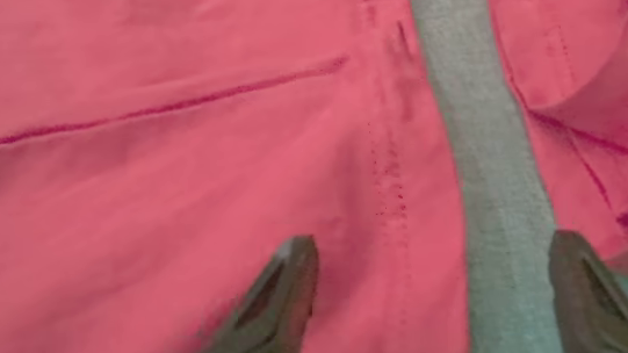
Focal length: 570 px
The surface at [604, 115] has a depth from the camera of 0.13 m.
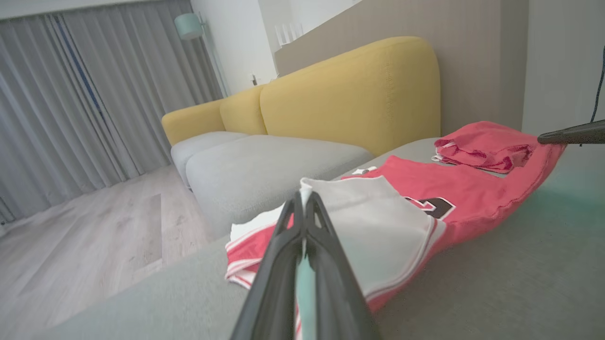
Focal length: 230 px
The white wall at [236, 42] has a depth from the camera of 2.30 m.
